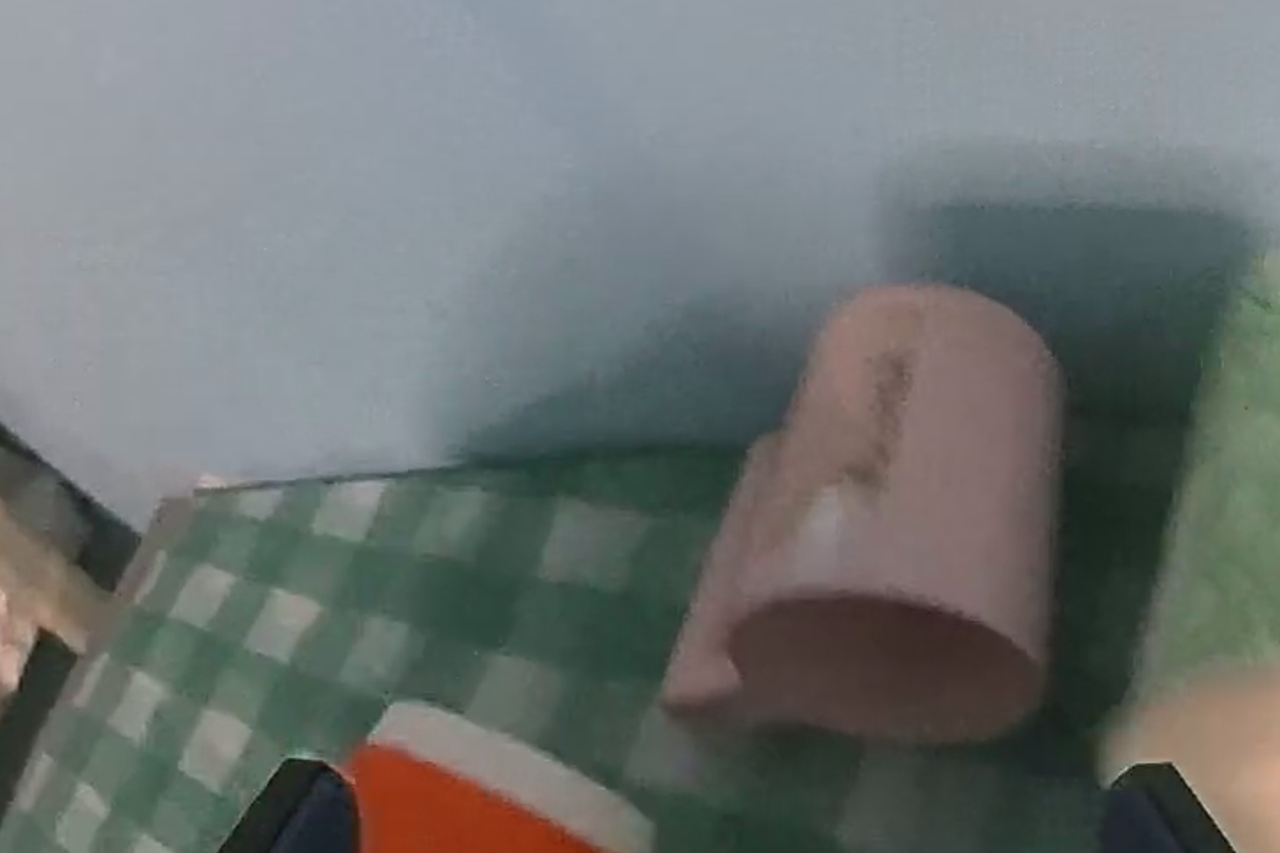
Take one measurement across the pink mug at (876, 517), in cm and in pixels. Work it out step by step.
True size: about 11.2 cm
Opposite edges: (847, 731), (909, 286)
Size in pixels = sqrt((909 - 847)^2 + (731 - 286)^2) = 449 px
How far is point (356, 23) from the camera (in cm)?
25.9
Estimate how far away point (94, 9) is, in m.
0.27
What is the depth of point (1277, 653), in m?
0.16
